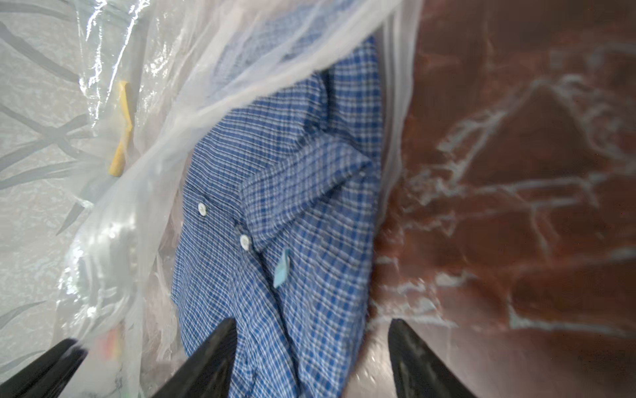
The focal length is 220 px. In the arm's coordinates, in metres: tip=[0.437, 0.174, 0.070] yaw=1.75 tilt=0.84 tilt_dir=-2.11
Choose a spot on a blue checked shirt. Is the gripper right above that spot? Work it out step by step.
Blue checked shirt: at (281, 188)
Spot straight below the gripper: (355, 301)
Offset right in the picture: about -0.059 m
Offset up in the picture: about 0.061 m
Picture right, in the arm's axes = (cos(yaw), sin(yaw)) = (cos(1.75), sin(1.75)) = (-0.178, 0.984)
Picture up, in the arm's axes = (-sin(yaw), cos(yaw)) = (-0.984, -0.178)
Move = offset right * picture right + offset up * picture up = -0.059 * (-0.178, 0.984) + 0.061 * (-0.984, -0.178) = (-0.050, -0.069) m
Target = tip + move = (0.437, 0.174) + (-0.050, -0.069) = (0.387, 0.105) m
Length of the move = sqrt((-0.050)^2 + (-0.069)^2) = 0.085 m
Lined up (within 0.02 m)? 0.085 >= 0.02, so no
